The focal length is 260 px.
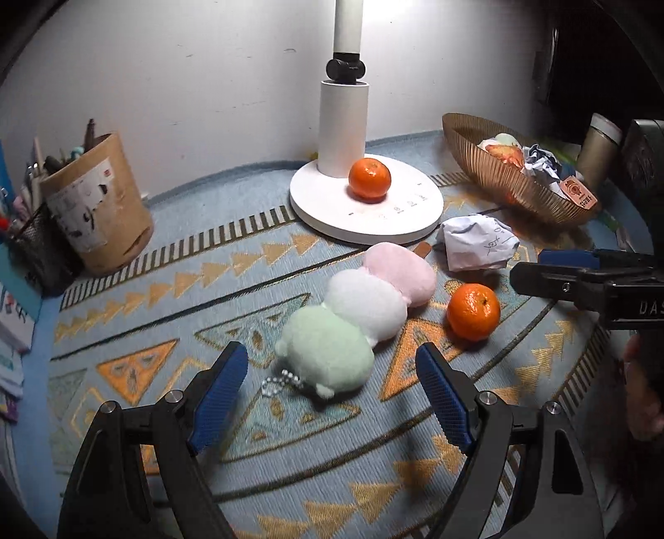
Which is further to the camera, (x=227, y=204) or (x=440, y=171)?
(x=440, y=171)

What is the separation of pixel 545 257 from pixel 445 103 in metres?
0.30

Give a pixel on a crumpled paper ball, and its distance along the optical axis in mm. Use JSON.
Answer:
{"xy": [477, 247], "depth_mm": 166}

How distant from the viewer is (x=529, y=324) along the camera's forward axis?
0.526ft

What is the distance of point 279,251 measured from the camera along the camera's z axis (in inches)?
8.09

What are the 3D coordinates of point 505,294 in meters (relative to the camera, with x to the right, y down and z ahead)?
(0.150, 0.015, 0.179)

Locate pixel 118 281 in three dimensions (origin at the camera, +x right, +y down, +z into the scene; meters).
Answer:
(-0.202, 0.005, 0.182)

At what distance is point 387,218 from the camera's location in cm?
21.0

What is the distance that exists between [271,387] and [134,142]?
27.9 centimetres

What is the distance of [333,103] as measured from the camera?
7.54 inches

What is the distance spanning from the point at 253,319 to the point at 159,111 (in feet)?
0.78

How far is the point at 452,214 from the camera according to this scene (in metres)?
0.25

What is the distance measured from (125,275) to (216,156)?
0.539 ft

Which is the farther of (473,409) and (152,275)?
(152,275)

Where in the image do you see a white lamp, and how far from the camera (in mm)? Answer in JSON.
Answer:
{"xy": [342, 125], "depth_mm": 207}

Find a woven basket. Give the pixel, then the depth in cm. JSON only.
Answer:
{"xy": [519, 195], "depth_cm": 20.2}

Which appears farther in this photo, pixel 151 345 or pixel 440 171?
pixel 440 171

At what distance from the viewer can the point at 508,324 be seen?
0.529 feet

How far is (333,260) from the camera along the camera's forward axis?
200 millimetres

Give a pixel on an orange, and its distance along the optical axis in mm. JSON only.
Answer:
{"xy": [473, 311], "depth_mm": 137}

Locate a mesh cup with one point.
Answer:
[37, 257]

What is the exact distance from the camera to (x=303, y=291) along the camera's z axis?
181 millimetres

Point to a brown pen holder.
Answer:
[100,207]
